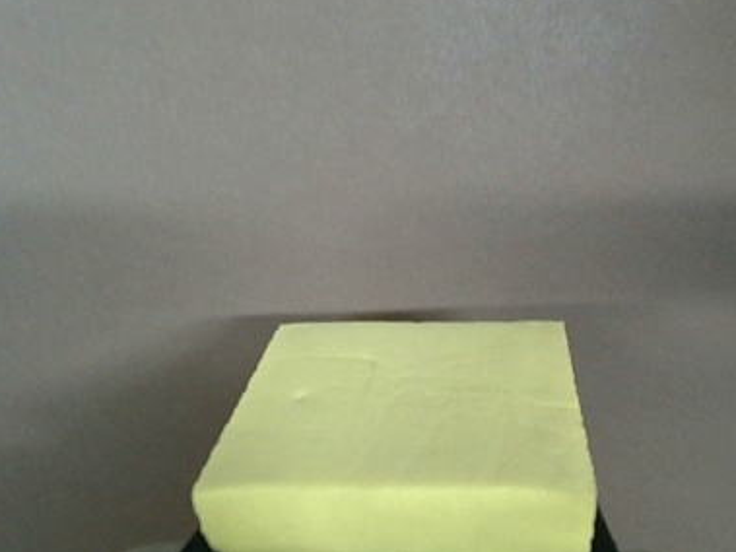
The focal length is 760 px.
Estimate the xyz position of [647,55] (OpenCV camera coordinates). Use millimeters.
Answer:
(80, -64, 206)

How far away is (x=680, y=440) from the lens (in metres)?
0.230

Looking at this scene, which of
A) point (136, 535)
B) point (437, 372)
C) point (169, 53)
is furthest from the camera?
point (136, 535)

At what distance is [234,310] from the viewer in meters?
0.207

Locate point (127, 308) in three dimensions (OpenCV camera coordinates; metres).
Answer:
(-0.061, 0.008, 0.204)

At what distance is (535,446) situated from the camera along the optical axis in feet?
0.403

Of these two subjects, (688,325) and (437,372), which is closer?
(437,372)

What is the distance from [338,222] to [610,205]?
7.9 cm

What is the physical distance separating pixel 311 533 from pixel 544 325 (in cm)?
7.0

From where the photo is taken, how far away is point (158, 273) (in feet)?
0.667

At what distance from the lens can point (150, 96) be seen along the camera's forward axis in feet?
0.640

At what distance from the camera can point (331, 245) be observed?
0.678 ft

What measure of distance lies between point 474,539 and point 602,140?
13.2cm

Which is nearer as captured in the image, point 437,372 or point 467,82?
point 437,372

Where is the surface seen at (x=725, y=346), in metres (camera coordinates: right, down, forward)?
(0.112, 0.023, 0.226)

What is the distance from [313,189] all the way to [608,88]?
88 mm

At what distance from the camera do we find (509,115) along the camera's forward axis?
0.205m

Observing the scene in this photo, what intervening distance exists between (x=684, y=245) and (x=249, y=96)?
0.133m

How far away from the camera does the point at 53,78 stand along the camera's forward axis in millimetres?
192

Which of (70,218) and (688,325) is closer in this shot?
(70,218)

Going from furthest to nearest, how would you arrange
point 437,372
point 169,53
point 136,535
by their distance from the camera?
1. point 136,535
2. point 169,53
3. point 437,372

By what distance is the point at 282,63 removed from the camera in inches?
7.75
